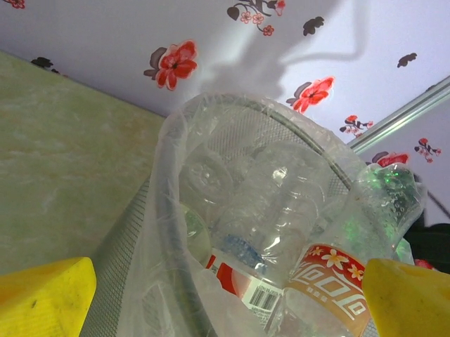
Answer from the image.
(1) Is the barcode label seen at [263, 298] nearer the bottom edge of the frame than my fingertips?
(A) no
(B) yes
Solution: B
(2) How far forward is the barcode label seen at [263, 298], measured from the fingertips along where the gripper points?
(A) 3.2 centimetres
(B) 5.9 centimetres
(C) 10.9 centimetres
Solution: B
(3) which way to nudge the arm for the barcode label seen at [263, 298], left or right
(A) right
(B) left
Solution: A
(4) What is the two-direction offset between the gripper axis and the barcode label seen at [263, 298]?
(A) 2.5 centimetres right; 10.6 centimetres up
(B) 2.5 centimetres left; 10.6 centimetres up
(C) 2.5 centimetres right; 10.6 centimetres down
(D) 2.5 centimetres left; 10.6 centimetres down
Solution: C
